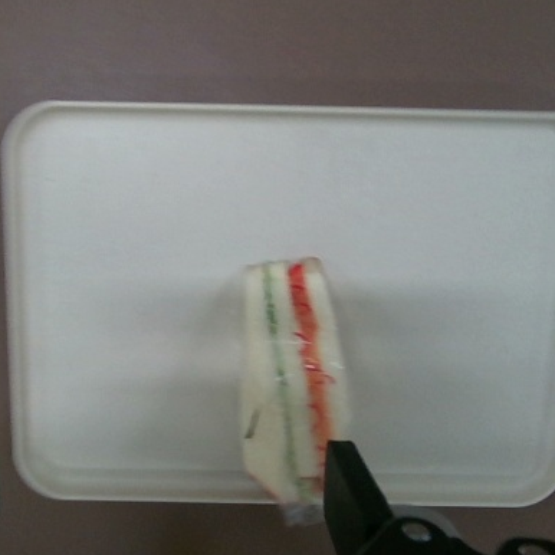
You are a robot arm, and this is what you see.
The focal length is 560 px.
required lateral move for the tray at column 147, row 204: left
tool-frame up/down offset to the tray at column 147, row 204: 6.0 cm up
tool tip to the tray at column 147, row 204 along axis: 20.8 cm
